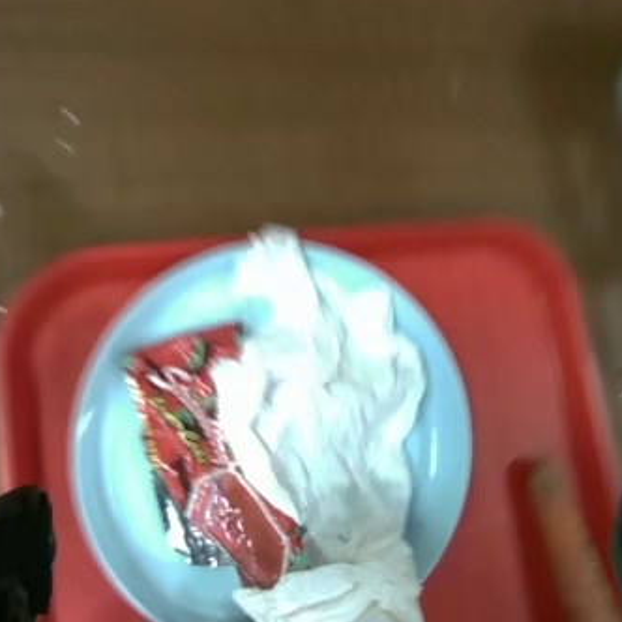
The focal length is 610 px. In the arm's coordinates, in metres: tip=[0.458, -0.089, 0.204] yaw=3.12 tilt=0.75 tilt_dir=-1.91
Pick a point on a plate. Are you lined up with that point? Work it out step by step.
Plate: pixel (180, 592)
Where the gripper would land if lowered straight down: (216, 474)
Error right in the picture ≈ -0.012 m
Error up in the picture ≈ -0.050 m
Picture right, in the arm's axes = (cos(yaw), sin(yaw)) = (cos(3.12), sin(3.12)) = (-1.000, 0.022)
Picture up, in the arm's axes = (-sin(yaw), cos(yaw)) = (-0.022, -1.000)
Move = error right × picture right + error up × picture up = -0.012 × (-1.000, 0.022) + (-0.050) × (-0.022, -1.000) = (0.013, 0.050) m
Target = tip + move = (0.458, -0.089) + (0.013, 0.050) = (0.471, -0.039) m
Length of the move = √(0.013² + 0.050²) = 0.052 m
Lined up (within 0.02 m)? 0.052 ≥ 0.02, so no
